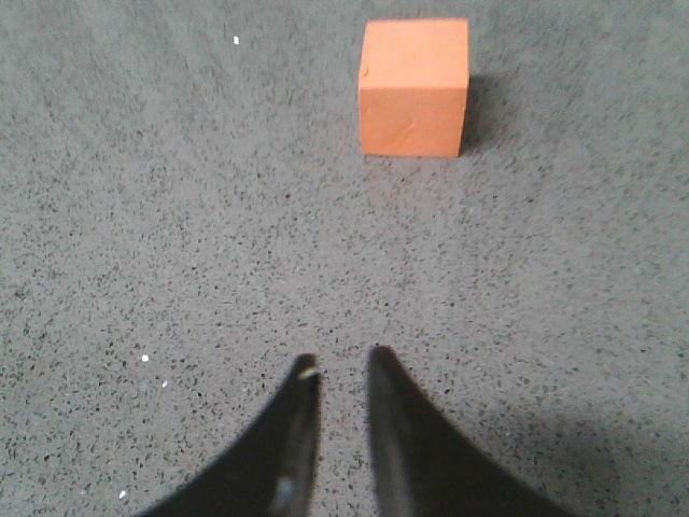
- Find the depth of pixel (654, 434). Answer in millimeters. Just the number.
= 245
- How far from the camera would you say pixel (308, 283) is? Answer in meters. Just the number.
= 0.30
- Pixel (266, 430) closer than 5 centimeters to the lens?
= No.
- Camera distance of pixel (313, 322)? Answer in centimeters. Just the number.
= 29
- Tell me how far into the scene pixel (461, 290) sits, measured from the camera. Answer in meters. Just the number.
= 0.29
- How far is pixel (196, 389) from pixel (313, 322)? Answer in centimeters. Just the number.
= 7
